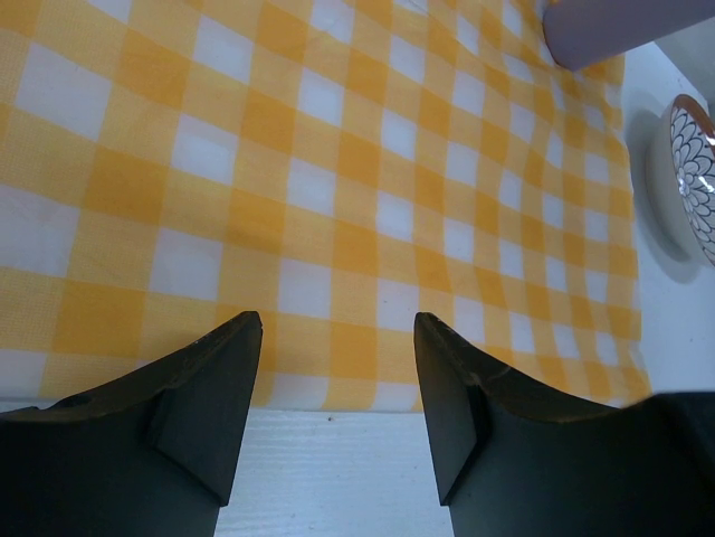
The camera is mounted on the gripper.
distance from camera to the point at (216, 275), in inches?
About 6.9 in.
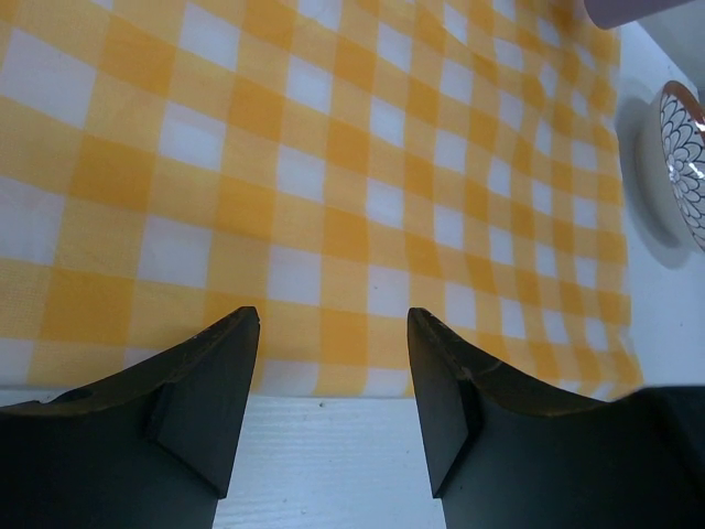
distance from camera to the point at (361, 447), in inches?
About 8.4 in.
